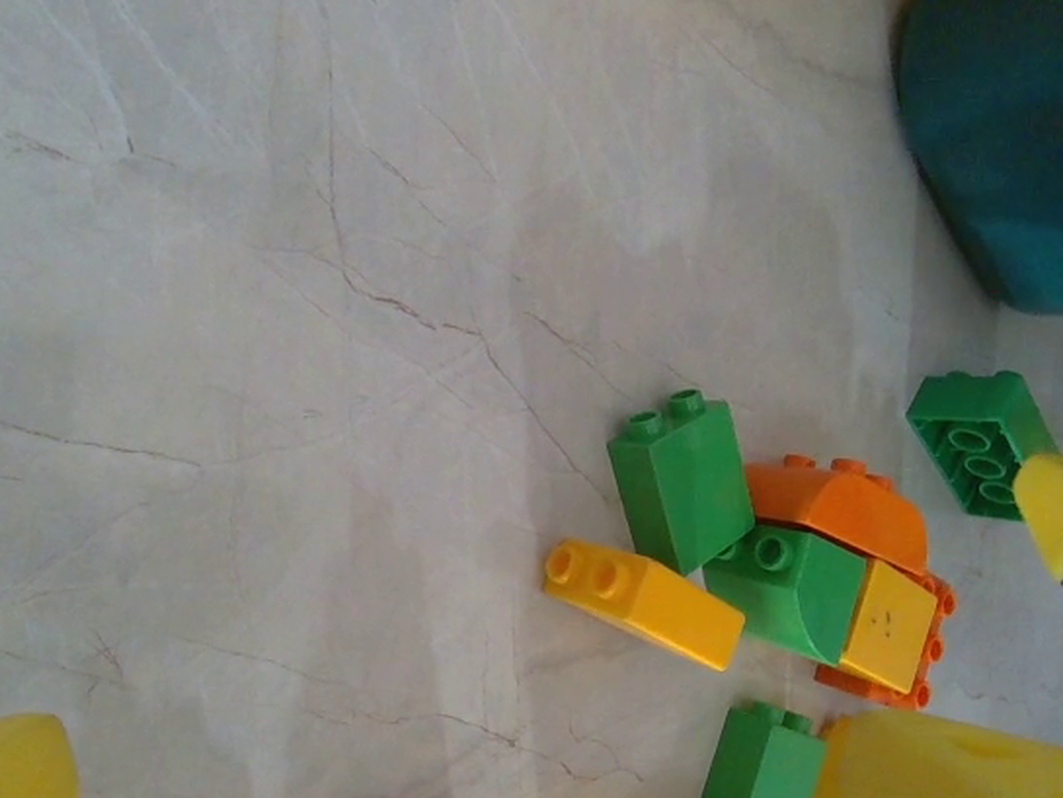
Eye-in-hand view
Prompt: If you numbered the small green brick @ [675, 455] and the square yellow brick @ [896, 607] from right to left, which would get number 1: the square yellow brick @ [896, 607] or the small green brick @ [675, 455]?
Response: The square yellow brick

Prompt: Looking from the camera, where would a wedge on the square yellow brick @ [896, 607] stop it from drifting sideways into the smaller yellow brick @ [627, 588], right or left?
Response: Left

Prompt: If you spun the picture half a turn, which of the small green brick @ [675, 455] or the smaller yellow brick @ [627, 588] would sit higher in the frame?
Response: The smaller yellow brick

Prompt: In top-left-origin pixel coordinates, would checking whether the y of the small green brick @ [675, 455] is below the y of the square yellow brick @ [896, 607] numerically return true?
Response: Yes

